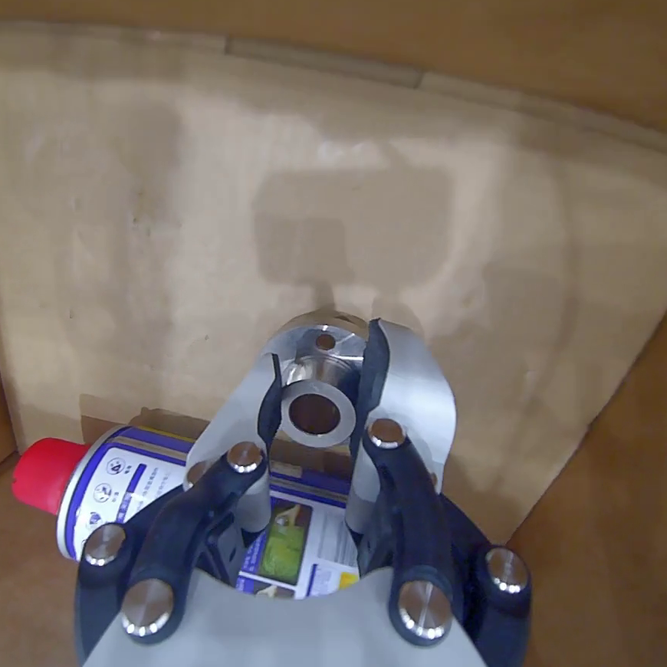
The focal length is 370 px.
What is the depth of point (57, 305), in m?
0.167
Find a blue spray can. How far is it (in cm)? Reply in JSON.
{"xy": [131, 471], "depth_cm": 14.3}
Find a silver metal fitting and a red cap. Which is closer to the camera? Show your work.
Silver metal fitting: at (315, 412), depth ≈ 13.2 cm
Red cap: at (45, 474), depth ≈ 15.5 cm
Depths: 13.2 < 15.5
Answer: silver metal fitting
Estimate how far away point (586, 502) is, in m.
0.144
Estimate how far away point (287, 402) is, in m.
0.127
